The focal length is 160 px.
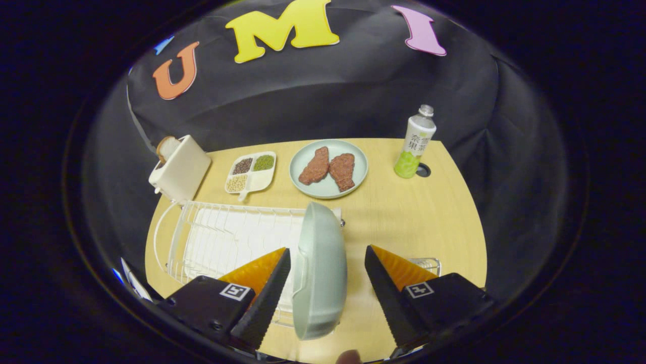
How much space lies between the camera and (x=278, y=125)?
0.586m

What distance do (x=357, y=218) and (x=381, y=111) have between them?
0.460m

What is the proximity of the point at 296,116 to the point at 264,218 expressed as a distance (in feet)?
1.429

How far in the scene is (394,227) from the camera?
0.337 metres

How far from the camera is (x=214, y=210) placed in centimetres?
38.5

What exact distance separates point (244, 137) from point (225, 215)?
425mm

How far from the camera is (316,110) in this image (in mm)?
538

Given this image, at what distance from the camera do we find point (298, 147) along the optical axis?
0.537 metres

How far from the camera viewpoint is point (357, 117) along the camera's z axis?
22.17 inches

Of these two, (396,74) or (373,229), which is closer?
(373,229)

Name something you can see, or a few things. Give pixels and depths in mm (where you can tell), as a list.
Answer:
- green-white bottle (415, 142): 307 mm
- white wire dish rack (221, 237)
- pale green plate (323, 268)
- wire basket (426, 263)

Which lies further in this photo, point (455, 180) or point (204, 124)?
point (204, 124)

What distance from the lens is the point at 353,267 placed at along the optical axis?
297 mm

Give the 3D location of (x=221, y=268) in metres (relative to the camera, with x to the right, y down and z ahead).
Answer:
(-0.266, 0.239, 0.286)

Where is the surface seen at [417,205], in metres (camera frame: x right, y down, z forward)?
(0.224, 0.056, 0.358)

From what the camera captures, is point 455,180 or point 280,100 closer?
point 455,180

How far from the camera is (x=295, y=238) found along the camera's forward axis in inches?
13.19

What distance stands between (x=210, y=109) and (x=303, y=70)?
417 mm
